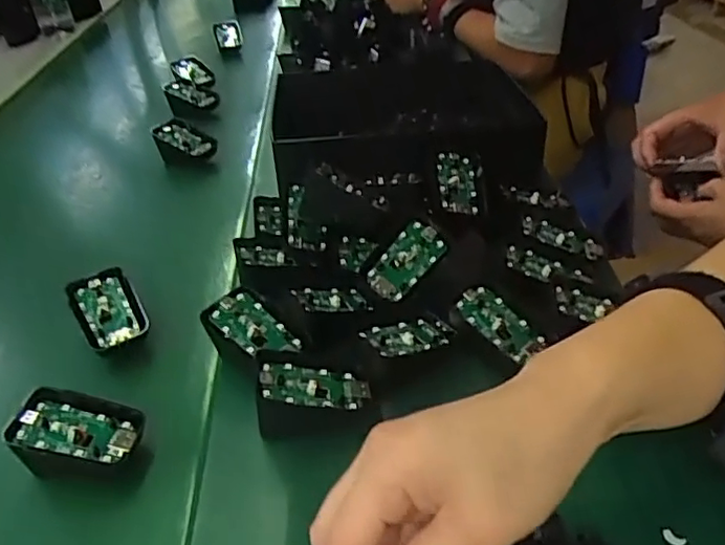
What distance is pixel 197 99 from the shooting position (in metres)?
0.808

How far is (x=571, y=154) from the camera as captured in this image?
1.089 meters

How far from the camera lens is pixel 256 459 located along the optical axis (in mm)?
361

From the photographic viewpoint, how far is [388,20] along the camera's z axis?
0.943 meters

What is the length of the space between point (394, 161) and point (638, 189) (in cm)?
83.1

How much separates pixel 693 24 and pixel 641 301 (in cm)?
269.7

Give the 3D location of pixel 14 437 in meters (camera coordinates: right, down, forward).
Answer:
(-0.191, 0.091, 0.356)

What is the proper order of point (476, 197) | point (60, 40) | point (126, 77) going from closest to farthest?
point (476, 197), point (60, 40), point (126, 77)

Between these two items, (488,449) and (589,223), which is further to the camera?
(589,223)

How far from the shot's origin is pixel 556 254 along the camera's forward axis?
0.480 metres

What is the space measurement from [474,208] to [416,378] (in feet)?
0.544

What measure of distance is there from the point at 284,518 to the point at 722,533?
218mm

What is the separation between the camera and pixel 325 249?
484 mm

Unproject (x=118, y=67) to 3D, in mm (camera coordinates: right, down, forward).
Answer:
(-531, -447, 1414)

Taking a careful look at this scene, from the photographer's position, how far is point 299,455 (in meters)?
0.366

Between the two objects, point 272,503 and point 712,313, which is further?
point 272,503

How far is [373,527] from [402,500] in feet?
0.049

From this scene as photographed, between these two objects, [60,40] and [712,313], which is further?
[60,40]

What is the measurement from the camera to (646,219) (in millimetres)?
1267

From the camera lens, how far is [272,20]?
1.135 metres

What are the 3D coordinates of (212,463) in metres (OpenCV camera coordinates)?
(-0.083, 0.106, 0.359)

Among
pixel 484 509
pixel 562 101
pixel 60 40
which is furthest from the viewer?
pixel 60 40

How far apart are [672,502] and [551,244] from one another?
0.701ft
